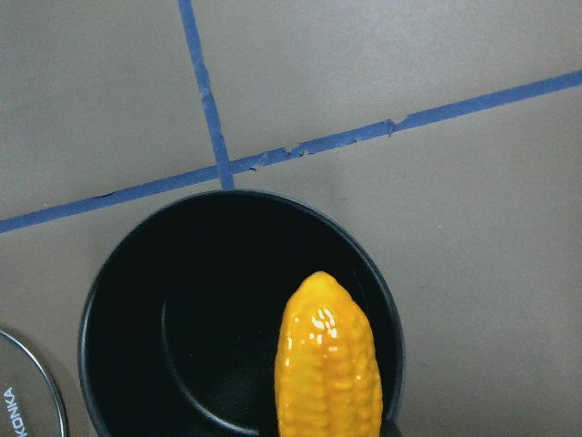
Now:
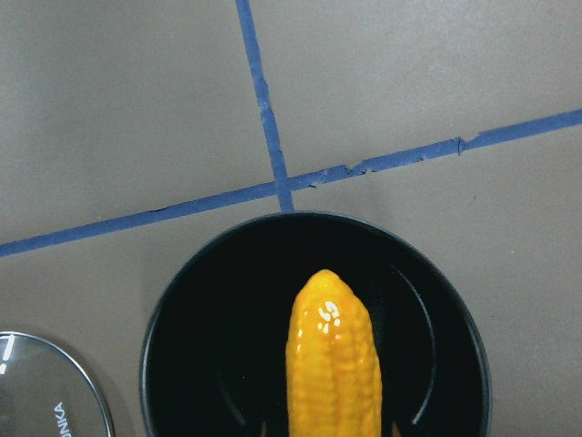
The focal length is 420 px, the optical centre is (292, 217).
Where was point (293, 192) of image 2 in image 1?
[234, 175]
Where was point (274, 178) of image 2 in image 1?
[216, 162]
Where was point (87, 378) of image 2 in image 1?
[37, 362]
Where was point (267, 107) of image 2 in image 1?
[208, 93]
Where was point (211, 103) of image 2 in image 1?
[153, 89]
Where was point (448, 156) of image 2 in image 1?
[380, 137]
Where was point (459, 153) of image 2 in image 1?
[390, 134]
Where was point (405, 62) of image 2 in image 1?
[338, 48]
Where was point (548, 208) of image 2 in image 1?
[471, 184]
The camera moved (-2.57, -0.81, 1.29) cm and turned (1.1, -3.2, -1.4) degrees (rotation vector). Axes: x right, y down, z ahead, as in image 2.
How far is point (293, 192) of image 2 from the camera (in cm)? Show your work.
Match in image 1: (234, 175)
Lens distortion: small
With the camera's turn undone = (234, 175) rotated by (-1.1, 3.2, 1.4) degrees = (259, 182)
Disparity in x = 259 - 293 = -34 px
Pixels from centre = 259 - 292 = -33 px
Depth = (focal length * move right - pixels from centre * move ahead) / disparity = (420 * (-2.57) - (-33) * 1.29) / (-34) = (-1079.4 - (-42.57)) / (-34) = -1036.83 / (-34) = 30.5 cm
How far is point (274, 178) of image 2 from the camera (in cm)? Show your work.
Match in image 1: (216, 162)
Lens distortion: small
With the camera's turn undone = (216, 162) rotated by (-1.1, 3.2, 1.4) degrees = (241, 169)
Disparity in x = 241 - 274 = -33 px
Pixels from centre = 241 - 292 = -51 px
Depth = (focal length * move right - pixels from centre * move ahead) / disparity = (420 * (-2.57) - (-51) * 1.29) / (-33) = (-1079.4 - (-65.79)) / (-33) = -1013.61 / (-33) = 30.7 cm
